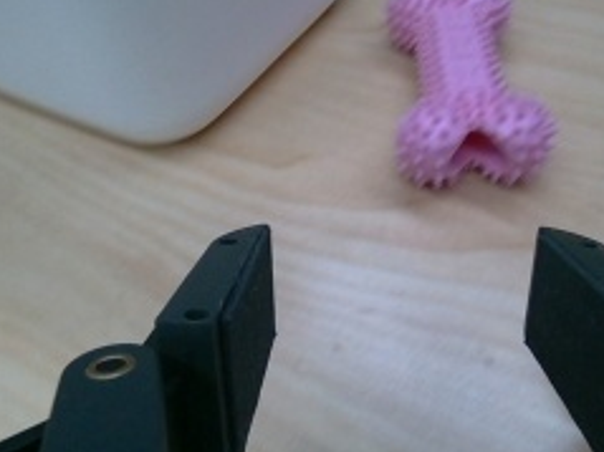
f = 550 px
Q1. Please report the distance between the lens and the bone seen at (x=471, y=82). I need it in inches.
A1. About 8.0 inches

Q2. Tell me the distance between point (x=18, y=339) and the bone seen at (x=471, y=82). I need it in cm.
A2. About 18.4 centimeters

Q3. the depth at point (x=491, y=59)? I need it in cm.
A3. About 21.4 centimeters

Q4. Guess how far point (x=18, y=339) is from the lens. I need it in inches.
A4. About 7.6 inches

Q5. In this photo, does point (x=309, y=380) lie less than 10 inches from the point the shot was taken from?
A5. Yep

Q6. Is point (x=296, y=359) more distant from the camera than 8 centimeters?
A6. Yep

